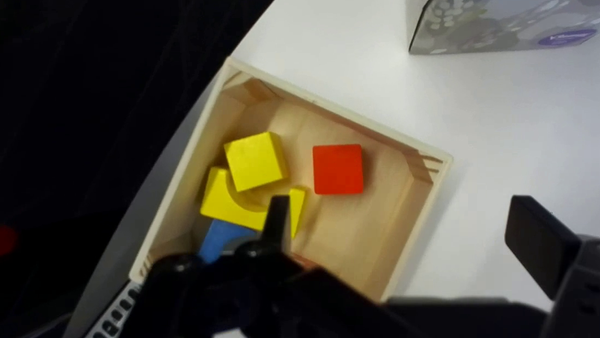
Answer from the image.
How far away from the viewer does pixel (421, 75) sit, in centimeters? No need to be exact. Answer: Depth: 26 centimeters.
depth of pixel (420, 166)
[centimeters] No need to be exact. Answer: Somewhere near 21 centimeters.
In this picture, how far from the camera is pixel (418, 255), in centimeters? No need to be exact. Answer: 26 centimeters, roughly.
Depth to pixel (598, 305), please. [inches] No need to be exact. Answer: It's roughly 3 inches from the lens.
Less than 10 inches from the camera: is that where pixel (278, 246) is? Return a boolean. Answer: true
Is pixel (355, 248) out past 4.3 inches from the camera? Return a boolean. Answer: true
